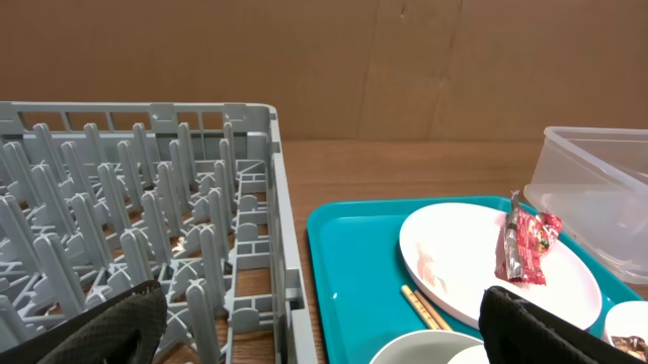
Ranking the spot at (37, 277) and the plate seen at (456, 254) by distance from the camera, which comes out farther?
The plate seen at (456, 254), I'd say.
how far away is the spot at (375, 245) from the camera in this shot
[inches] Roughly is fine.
The depth is 15 inches.
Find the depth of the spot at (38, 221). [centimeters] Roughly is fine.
Approximately 33 centimeters.
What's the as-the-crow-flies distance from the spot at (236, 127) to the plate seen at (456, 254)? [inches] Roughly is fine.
I'd say 13 inches.
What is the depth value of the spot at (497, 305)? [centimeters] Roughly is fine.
Around 9 centimeters.
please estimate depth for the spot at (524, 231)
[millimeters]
Depth: 352 millimeters.
